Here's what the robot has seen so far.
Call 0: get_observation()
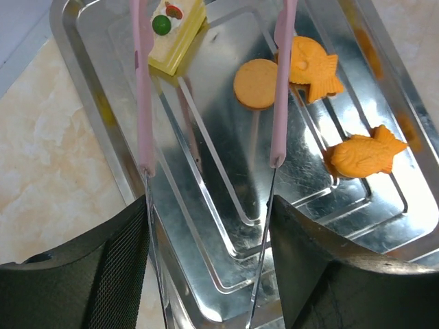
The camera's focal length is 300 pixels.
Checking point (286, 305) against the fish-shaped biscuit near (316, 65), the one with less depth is point (286, 305).
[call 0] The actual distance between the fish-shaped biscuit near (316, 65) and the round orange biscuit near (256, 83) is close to 51 mm.
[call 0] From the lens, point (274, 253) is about 135 mm away.
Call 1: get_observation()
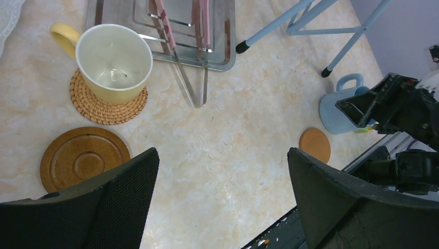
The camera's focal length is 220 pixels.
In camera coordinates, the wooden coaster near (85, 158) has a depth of 312 mm.
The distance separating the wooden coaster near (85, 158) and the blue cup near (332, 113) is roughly 489 mm.
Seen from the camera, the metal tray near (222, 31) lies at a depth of 457 mm.
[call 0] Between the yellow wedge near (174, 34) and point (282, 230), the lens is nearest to point (282, 230).
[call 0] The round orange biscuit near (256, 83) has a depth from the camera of 252 mm.
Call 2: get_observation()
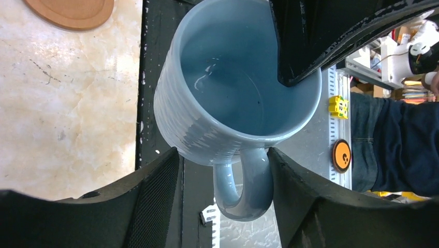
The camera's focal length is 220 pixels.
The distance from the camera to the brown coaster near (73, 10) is 245 mm.
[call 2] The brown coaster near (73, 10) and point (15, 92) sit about 106 mm from each other.
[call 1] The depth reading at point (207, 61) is 427 mm.
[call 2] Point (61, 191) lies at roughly 236 mm from the camera.
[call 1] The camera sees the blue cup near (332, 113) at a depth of 508 mm.
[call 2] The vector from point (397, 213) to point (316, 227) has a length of 35 mm.
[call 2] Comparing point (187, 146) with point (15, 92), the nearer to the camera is point (187, 146).
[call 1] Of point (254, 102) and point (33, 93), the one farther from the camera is point (254, 102).
